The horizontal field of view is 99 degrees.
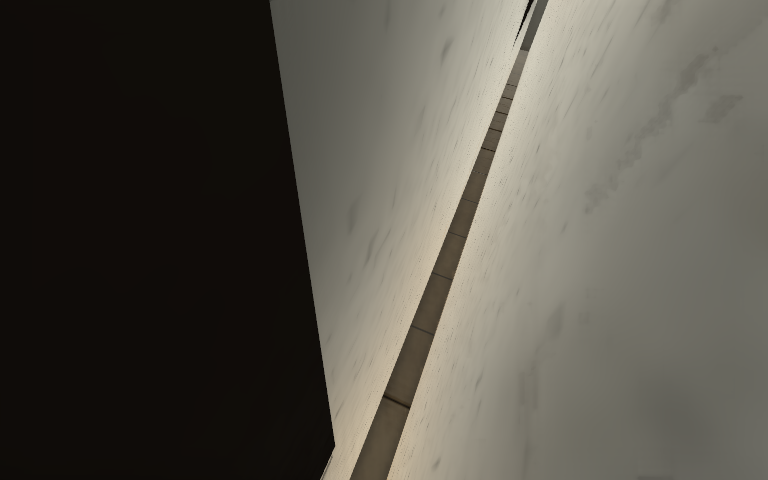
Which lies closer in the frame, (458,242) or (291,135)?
(291,135)

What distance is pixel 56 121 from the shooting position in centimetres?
4.1

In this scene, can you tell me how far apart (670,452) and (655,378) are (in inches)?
0.82

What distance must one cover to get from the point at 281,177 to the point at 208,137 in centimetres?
2.9

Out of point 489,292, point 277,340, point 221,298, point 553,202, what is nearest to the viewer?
point 221,298

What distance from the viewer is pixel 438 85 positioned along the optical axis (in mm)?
248

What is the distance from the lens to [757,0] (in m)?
0.116

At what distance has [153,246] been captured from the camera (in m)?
0.060

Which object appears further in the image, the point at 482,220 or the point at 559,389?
the point at 482,220

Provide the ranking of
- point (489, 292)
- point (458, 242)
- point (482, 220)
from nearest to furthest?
point (489, 292), point (482, 220), point (458, 242)

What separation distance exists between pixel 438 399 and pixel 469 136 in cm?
59.0

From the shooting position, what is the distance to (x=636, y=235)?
0.138 metres

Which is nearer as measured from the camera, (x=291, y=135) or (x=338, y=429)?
(x=291, y=135)

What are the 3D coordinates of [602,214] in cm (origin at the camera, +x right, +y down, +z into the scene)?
(11.9, -1.4, 17.9)

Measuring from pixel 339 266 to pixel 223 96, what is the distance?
11.6 cm

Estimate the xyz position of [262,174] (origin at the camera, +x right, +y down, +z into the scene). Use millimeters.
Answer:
(-31, -17, 83)

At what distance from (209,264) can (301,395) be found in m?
0.141

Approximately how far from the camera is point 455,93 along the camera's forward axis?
0.343m

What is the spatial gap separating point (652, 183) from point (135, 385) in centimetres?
18.9

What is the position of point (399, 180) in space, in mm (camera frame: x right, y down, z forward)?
(11, -43, 235)

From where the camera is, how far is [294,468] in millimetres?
239

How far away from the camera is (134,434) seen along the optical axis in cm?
7.2

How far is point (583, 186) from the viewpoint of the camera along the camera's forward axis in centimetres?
22.7
